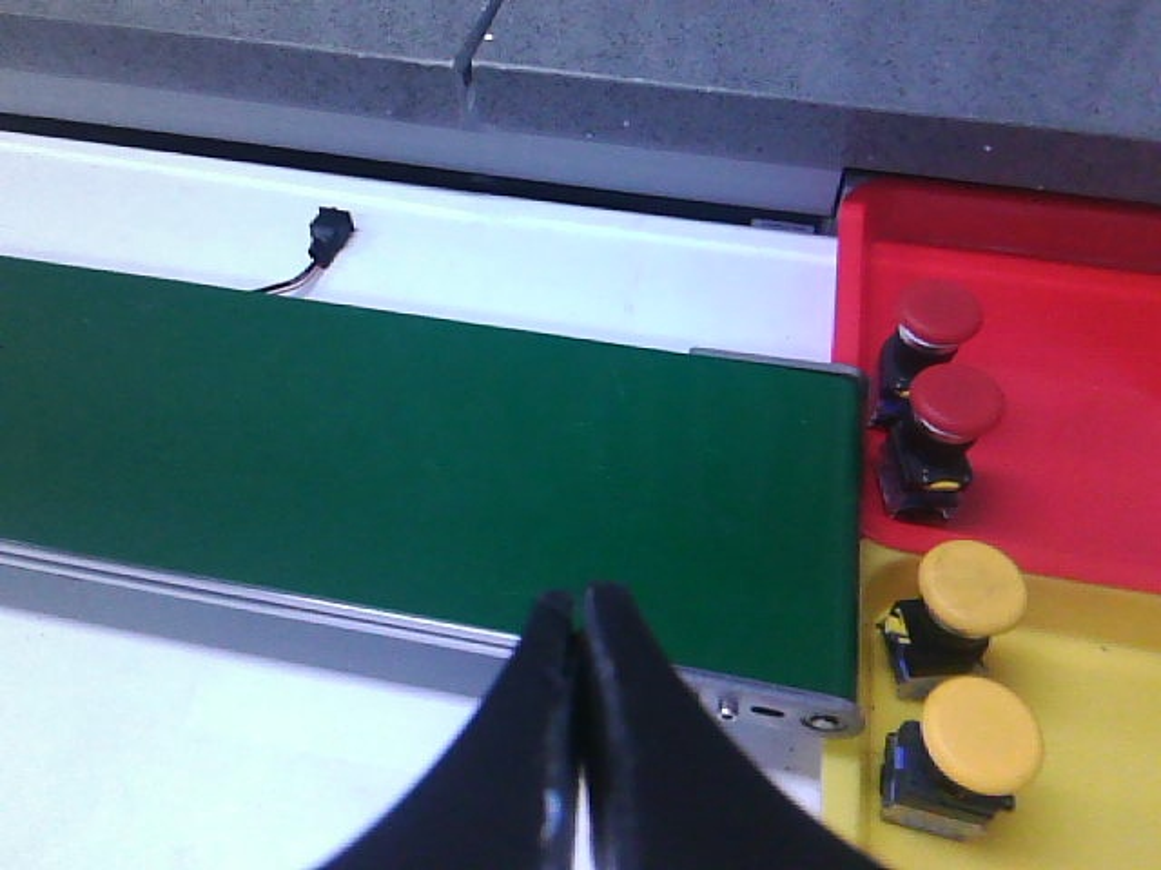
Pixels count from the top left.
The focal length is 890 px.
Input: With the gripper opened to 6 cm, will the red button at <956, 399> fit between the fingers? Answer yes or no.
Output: Yes
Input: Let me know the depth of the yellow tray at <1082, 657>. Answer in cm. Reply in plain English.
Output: About 38.6 cm.
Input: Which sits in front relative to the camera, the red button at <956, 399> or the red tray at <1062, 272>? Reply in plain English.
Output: The red button is nearer.
